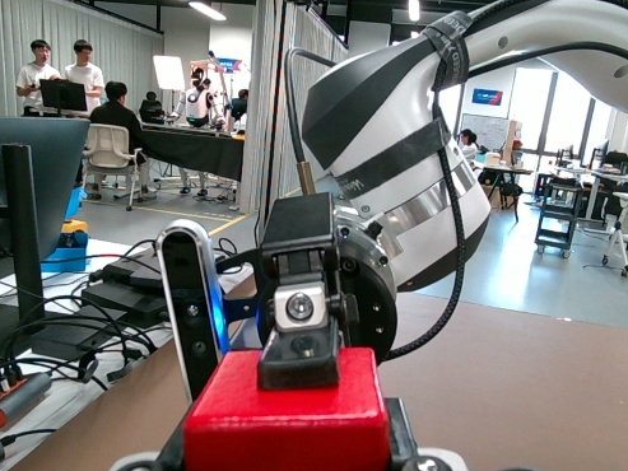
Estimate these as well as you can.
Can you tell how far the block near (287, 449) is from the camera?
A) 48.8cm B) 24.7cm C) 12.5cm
C) 12.5cm
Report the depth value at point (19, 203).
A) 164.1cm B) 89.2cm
B) 89.2cm
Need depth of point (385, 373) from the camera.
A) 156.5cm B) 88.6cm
B) 88.6cm
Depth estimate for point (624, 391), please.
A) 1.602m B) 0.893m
B) 0.893m
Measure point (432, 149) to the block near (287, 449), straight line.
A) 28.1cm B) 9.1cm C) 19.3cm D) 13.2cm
A) 28.1cm
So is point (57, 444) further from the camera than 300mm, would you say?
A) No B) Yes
B) Yes
